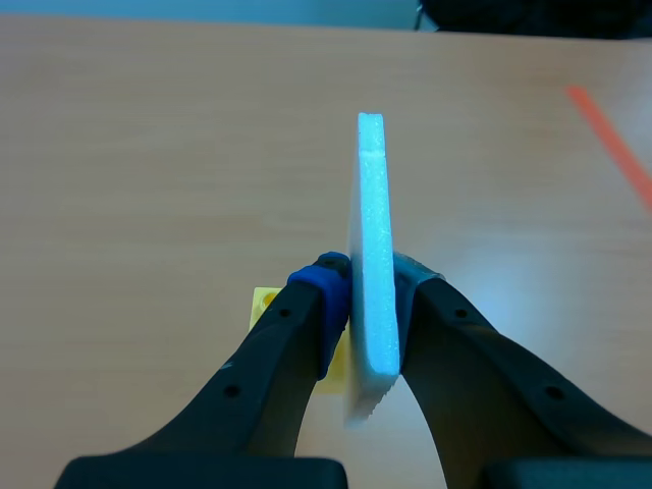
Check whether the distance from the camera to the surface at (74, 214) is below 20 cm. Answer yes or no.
No.
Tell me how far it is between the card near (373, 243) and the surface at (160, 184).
Approximately 21.3 cm.
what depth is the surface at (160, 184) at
Approximately 26.2 cm.
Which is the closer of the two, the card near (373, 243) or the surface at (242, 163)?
The card near (373, 243).
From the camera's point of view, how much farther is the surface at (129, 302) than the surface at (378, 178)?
Approximately 11.5 cm.
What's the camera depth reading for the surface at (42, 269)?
Approximately 22.3 cm.
